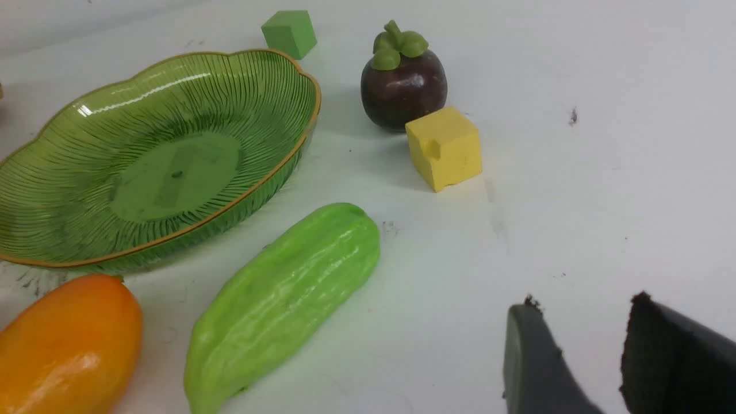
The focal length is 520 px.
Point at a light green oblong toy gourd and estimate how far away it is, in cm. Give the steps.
Pixel: (287, 292)
Edges: (237, 271), (307, 341)
Size in pixels = sqrt((307 - 237)**2 + (341 - 271)**2) = 99 px
Physical size ~ 4.7 cm
Distance = focal length * physical size / size in pixels = 520 * 4.7 / 99 = 24.7 cm
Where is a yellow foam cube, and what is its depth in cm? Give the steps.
Pixel: (445, 149)
Edges: (432, 113), (459, 182)
Size in pixels = sqrt((459 - 432)**2 + (182 - 113)**2) = 74 px
Physical size ~ 4.8 cm
Distance = focal length * physical size / size in pixels = 520 * 4.8 / 74 = 33.7 cm
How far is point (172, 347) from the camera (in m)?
0.29
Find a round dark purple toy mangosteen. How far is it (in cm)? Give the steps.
Pixel: (403, 92)
Edges: (361, 98), (434, 52)
Size in pixels = sqrt((434 - 361)**2 + (98 - 52)**2) = 86 px
Physical size ~ 6.0 cm
Distance = focal length * physical size / size in pixels = 520 * 6.0 / 86 = 36.3 cm
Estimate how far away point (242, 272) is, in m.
0.25
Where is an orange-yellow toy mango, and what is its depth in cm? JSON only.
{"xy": [69, 344], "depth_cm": 23.3}
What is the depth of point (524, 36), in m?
0.46
